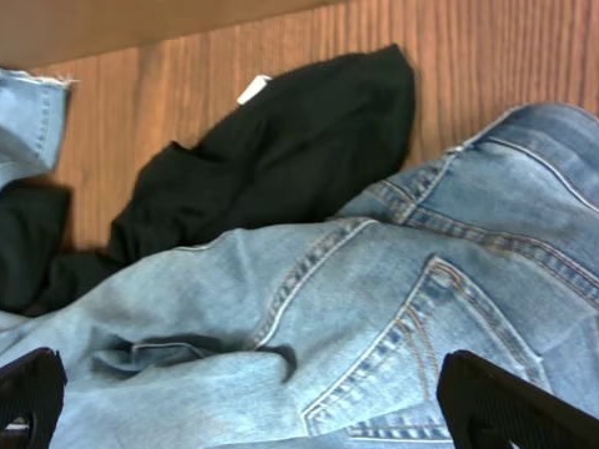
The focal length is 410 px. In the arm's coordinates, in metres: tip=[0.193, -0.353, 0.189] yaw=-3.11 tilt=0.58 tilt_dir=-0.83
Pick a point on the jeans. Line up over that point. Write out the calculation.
Jeans: at (263, 341)
Where the gripper would land: (346, 291)
Gap right in the picture ≈ -0.053 m
Gap up in the picture ≈ -0.038 m
Picture right, in the arm's axes = (cos(yaw), sin(yaw)) = (cos(-3.11), sin(-3.11)) = (-1.000, -0.032)
Picture up, in the arm's axes = (-sin(yaw), cos(yaw)) = (0.032, -1.000)
Move = gap right × picture right + gap up × picture up = -0.053 × (-1.000, -0.032) + (-0.038) × (0.032, -1.000) = (0.052, 0.040) m
Goal = tip + move = (0.193, -0.353) + (0.052, 0.040) = (0.245, -0.313) m
Distance to move = √(0.052² + 0.040²) = 0.066 m
Lined up before moving (within 0.02 m)? 0.066 ≥ 0.02, so no
